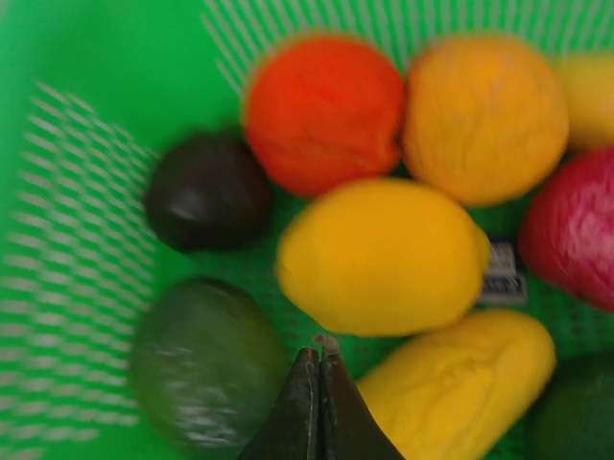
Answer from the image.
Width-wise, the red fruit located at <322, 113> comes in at 6.9 cm.
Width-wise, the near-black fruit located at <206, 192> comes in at 5.4 cm.
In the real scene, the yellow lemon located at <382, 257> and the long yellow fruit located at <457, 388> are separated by 5.6 cm, point to point.
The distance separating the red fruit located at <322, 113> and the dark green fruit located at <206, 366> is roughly 10.5 cm.
